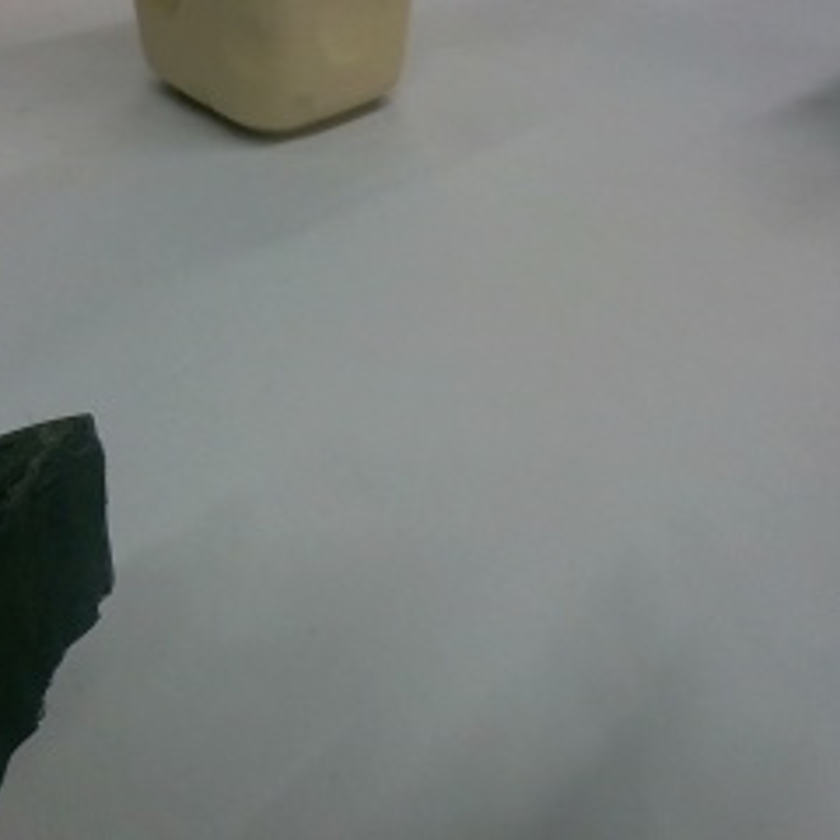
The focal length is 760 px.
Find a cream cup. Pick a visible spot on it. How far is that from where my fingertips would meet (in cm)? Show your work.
Where the fingertips would meet: at (473, 471), depth ≈ 11.4 cm
Cream cup: at (271, 57), depth ≈ 25.1 cm
Ahead = object depth − fingertip depth = 25.1 − 11.4 = 13.7 cm
Right of the fingertips ≈ -5.5 cm
Down from the fingertips ≈ -12.8 cm
Distance = √(ahead² + right² + down²) = √(13.7² + (-5.5)² + (-12.8)²) = 19.5 cm
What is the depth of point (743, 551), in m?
0.169
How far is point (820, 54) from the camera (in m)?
0.402
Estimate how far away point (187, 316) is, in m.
0.205
